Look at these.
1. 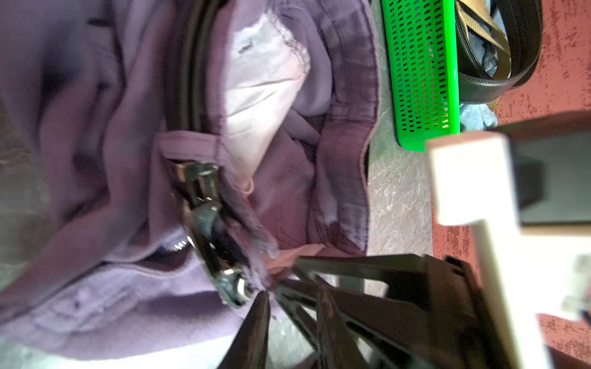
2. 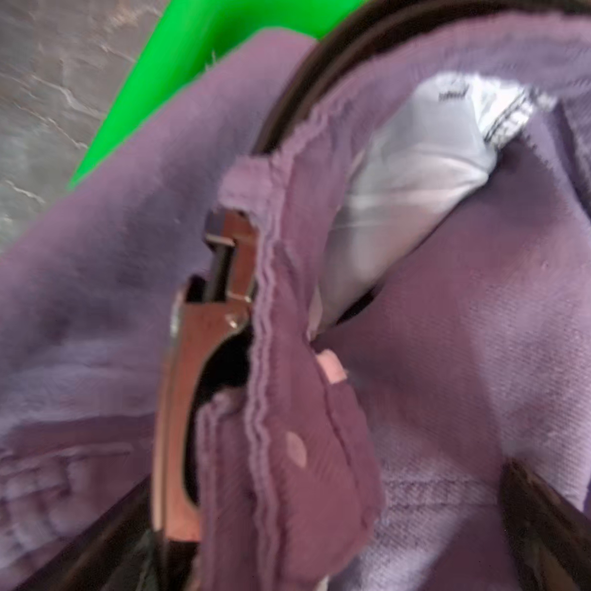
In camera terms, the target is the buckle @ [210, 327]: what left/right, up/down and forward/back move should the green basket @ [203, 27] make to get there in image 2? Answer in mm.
right: 31 mm, down: 110 mm, back: 70 mm
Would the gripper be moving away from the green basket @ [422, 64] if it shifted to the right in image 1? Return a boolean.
false
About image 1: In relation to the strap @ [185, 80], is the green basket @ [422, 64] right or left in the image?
right
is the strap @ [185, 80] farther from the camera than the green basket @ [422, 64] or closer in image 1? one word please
closer
